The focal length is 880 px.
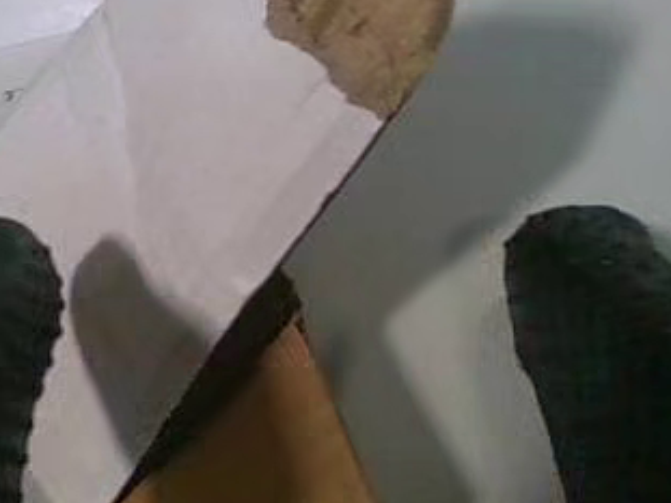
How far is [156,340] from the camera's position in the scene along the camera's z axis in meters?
0.110

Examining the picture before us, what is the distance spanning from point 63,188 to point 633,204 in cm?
7.8

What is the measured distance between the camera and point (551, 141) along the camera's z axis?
0.392ft

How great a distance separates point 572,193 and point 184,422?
0.057 m

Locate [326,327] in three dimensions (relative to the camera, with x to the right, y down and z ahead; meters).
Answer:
(-0.001, 0.010, 0.115)

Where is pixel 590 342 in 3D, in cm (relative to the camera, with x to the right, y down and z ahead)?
(2.3, 0.8, 8.6)

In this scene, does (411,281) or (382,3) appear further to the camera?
(411,281)

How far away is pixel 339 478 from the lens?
3.98 inches

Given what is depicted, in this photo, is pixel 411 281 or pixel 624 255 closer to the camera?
pixel 624 255

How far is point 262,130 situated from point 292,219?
0.011 metres

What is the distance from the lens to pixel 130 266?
0.373ft

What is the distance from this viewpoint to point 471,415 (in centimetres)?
10.5

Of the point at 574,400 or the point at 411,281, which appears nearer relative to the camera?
the point at 574,400

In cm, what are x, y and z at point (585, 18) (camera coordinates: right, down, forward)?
(3.5, -3.3, 12.8)

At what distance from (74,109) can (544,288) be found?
7.5 cm

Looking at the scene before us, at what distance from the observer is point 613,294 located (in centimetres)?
8.4

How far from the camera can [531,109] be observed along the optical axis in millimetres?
122

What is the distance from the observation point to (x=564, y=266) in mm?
92

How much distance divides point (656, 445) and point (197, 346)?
0.172ft

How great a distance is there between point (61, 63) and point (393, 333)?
0.228ft

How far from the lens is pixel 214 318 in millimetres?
105
